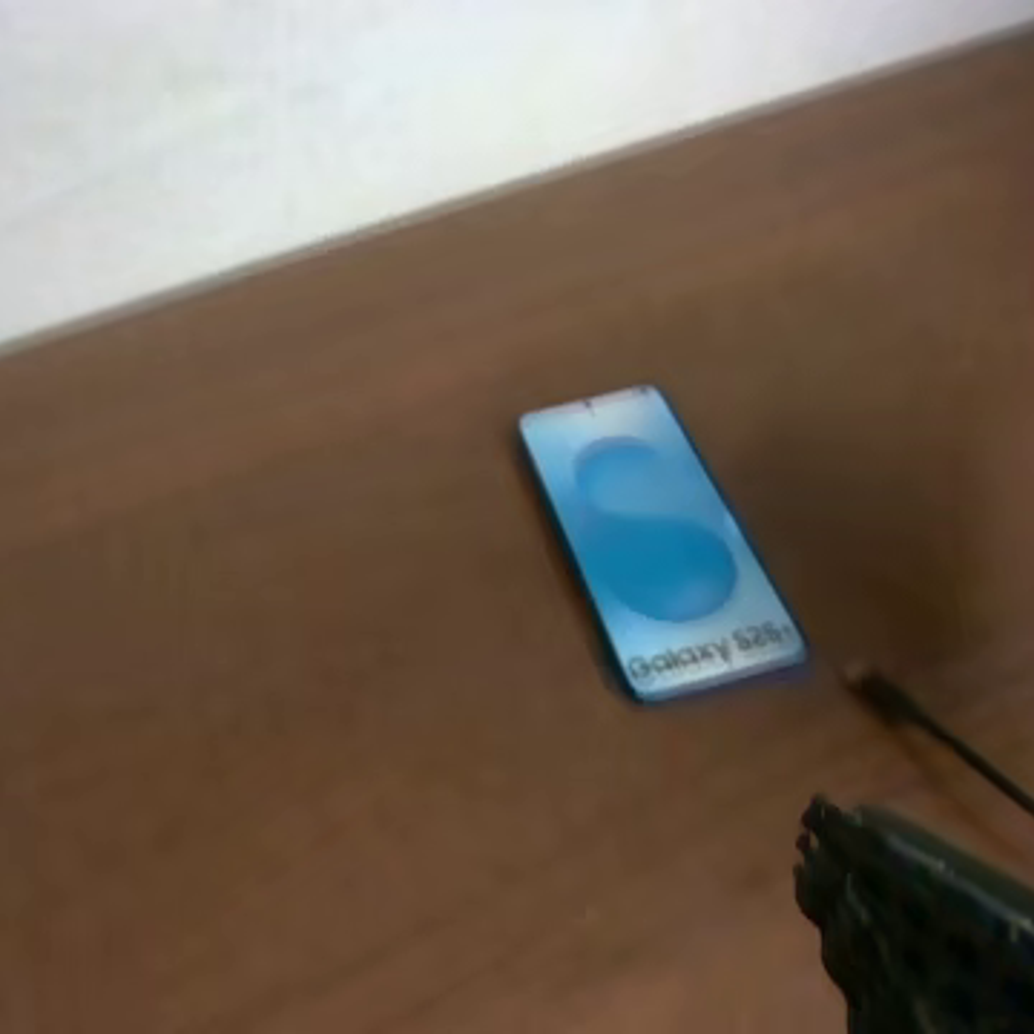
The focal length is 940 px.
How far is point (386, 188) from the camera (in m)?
0.559
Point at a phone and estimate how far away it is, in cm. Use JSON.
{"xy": [693, 613], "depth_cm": 38.2}
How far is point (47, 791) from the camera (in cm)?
36.4
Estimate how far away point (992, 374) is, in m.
0.463
